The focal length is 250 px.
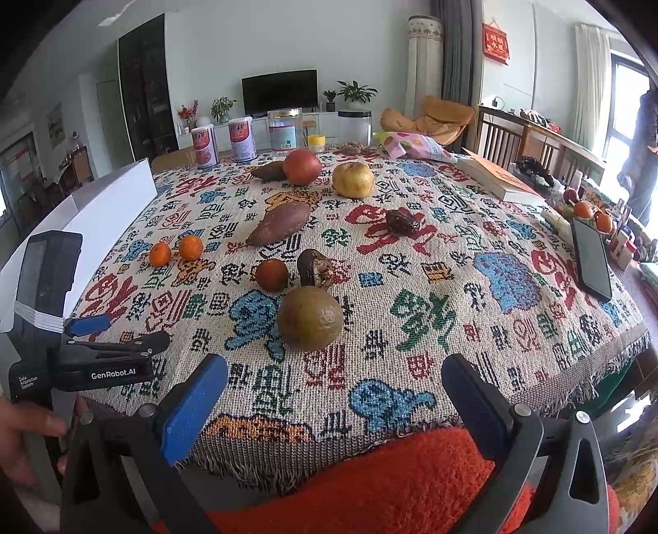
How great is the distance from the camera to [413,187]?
0.428 metres

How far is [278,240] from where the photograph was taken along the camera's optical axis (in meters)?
0.297

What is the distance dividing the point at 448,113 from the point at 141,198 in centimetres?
252.1

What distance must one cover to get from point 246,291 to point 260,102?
309.4cm

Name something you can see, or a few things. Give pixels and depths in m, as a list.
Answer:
- book (499, 180): 0.420 m
- sweet potato (279, 224): 0.287 m
- yellow pear (353, 179): 0.356 m
- orange cushion (370, 481): 0.102 m
- dark wrinkled fruit (314, 268): 0.216 m
- small reddish fruit (272, 275): 0.229 m

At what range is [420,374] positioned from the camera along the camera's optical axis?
6.92 inches

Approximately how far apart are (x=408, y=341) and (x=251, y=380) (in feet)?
0.421

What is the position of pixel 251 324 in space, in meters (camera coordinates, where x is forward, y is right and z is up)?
(0.213, -0.072, -0.037)

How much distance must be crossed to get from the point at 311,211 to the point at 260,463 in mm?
321

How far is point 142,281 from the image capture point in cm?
25.8

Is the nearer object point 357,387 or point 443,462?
point 443,462

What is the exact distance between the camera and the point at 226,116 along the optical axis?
2389 millimetres

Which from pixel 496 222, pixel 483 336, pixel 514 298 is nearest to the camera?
pixel 483 336

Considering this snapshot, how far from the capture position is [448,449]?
109 mm

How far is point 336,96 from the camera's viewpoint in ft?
7.756

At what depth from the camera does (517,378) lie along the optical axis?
0.160 m

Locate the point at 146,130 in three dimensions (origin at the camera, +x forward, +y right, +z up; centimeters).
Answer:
(220.8, -248.5, 203.1)

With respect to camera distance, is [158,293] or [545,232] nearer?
[158,293]
